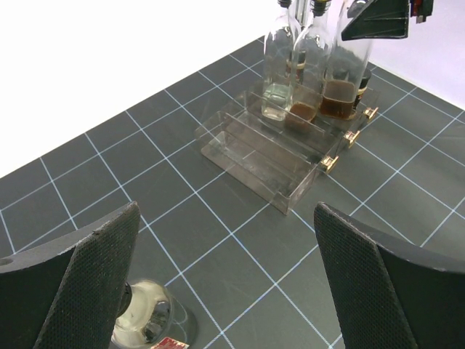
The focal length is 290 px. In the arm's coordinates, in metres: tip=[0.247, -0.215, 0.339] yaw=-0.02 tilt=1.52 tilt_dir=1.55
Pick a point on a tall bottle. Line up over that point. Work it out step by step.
Tall bottle: at (347, 61)
Spot straight below the gripper: (246, 322)
Offset right in the image ≈ 0.171 m
Offset up in the image ≈ 0.313 m
Image right, in the arm's axes = (cos(yaw), sin(yaw)) = (cos(-0.02), sin(-0.02)) = (1.000, -0.020)
Image up, in the arm's axes = (-sin(yaw), cos(yaw)) = (0.020, 1.000)
Move = offset right * image right + offset up * image up = 0.171 * (1.000, -0.020) + 0.313 * (0.020, 1.000) = (0.177, 0.310) m
Target = tip + move = (0.247, -0.215) + (0.177, 0.310) = (0.424, 0.095) m
Length of the move = sqrt(0.177^2 + 0.310^2) = 0.357 m
Already lined up (within 0.02 m)? 0.357 >= 0.02, so no
